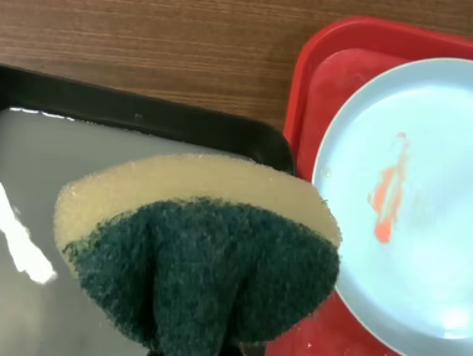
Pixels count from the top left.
Q1. Tell me how wide the sponge is.
A1. Around 0.043 meters, I'd say.

Q2. Could you tell me how far apart the white plate seen at (455, 165) and the sponge seen at (199, 236) really are?
A2. Roughly 0.252 meters.

Q3. Along the viewing direction, how far away is the sponge?
A3. I'd estimate 0.070 meters.

